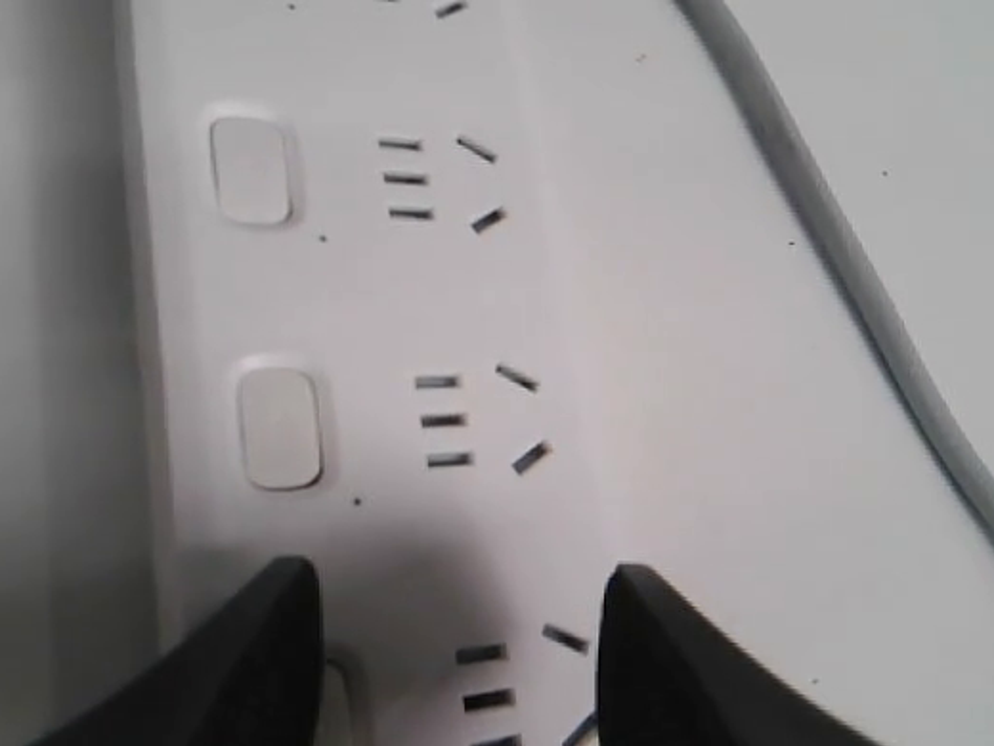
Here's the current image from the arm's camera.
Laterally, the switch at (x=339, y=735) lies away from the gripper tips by 0.016 meters to the left.
